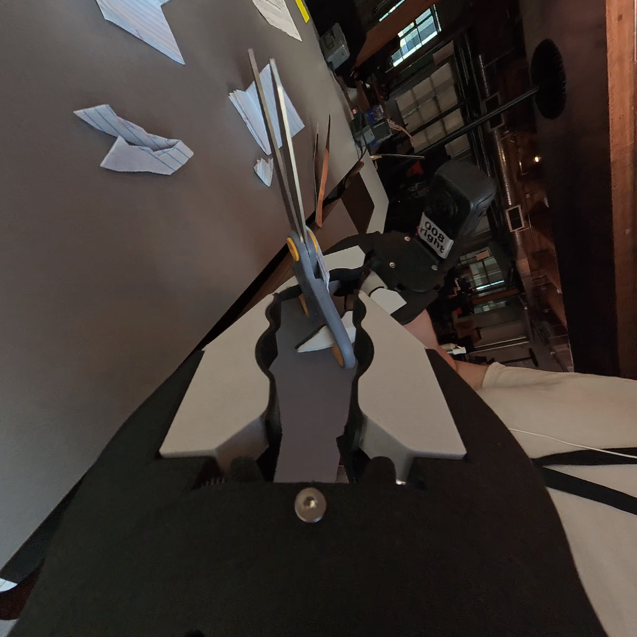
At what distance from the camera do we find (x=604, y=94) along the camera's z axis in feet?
9.354

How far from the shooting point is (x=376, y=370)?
85 millimetres

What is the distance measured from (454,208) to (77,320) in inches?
9.47

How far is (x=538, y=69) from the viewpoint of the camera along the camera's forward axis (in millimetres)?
1574

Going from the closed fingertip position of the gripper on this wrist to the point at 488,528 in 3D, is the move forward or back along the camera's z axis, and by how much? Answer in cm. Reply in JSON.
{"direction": "back", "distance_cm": 10.3}

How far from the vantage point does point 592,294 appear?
4.105 metres

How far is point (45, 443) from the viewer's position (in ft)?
0.337

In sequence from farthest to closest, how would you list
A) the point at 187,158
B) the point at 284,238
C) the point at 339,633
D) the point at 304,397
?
1. the point at 284,238
2. the point at 304,397
3. the point at 187,158
4. the point at 339,633

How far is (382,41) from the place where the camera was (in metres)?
3.025

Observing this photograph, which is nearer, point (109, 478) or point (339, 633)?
point (339, 633)

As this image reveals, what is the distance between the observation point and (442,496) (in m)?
0.055

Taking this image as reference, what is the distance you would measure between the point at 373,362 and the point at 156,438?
0.064 meters

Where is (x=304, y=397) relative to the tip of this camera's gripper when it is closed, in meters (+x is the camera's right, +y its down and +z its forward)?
(-0.013, 0.087, 0.092)

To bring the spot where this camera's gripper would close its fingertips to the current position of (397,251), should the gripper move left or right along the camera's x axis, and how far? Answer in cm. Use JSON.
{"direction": "right", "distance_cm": 7.7}

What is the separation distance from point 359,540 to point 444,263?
25.6 cm

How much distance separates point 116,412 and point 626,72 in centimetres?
486.5

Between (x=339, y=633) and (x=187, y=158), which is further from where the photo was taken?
(x=187, y=158)

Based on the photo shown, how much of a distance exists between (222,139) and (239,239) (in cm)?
10.3

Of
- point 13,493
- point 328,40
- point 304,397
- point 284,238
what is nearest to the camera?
point 13,493

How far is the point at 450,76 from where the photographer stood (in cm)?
481.1

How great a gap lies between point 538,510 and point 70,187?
213mm

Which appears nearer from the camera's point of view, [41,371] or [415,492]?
[415,492]

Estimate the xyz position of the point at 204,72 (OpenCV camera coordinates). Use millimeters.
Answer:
(-109, -234, 255)

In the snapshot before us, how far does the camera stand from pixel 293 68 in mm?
489

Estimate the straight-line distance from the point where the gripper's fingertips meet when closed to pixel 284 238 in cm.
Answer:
16.5

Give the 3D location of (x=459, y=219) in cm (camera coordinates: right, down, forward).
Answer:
(10.6, -7.4, 20.1)

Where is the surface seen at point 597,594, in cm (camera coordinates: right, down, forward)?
(20.1, 19.9, 19.3)
